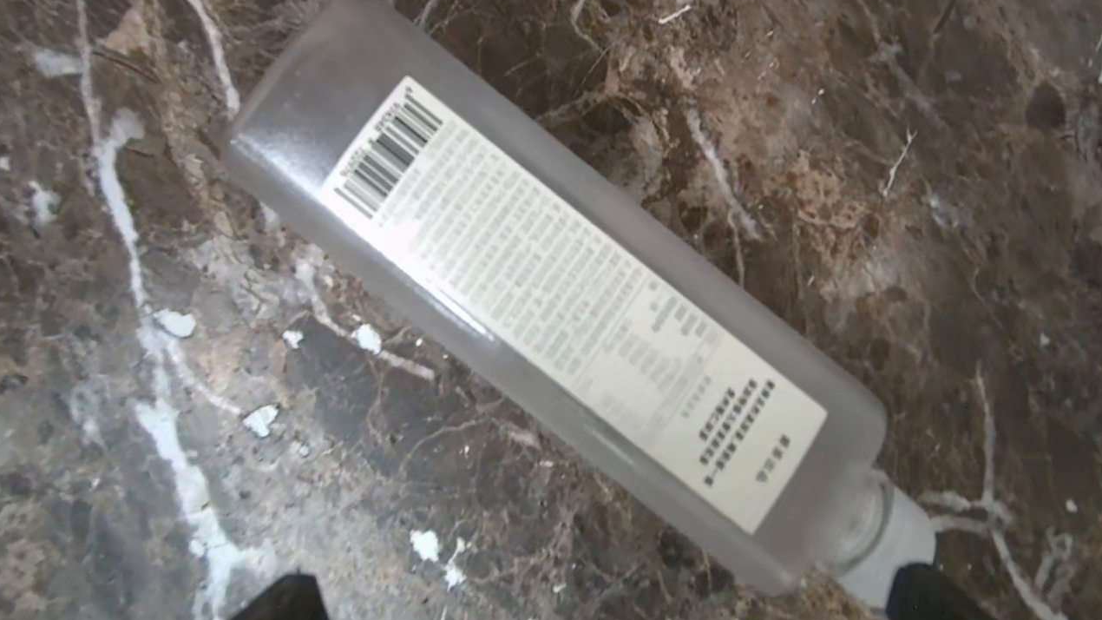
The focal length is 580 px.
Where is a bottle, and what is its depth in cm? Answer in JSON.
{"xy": [522, 261], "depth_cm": 13.7}
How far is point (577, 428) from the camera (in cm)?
14.0
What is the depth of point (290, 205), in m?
0.138
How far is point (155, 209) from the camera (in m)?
0.184
